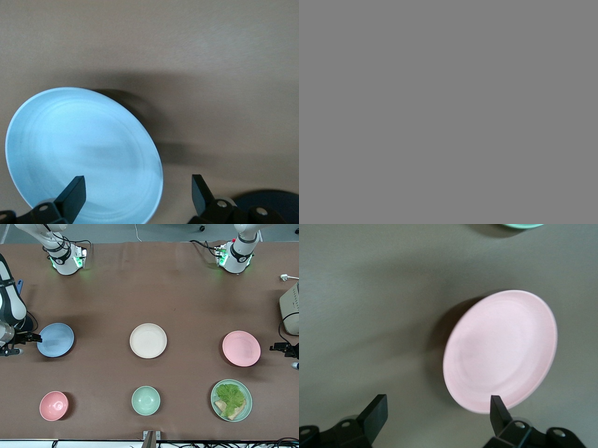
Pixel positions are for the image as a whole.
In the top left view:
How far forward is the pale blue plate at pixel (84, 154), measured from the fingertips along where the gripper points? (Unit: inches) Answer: 2.8
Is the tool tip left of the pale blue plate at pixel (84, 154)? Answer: No
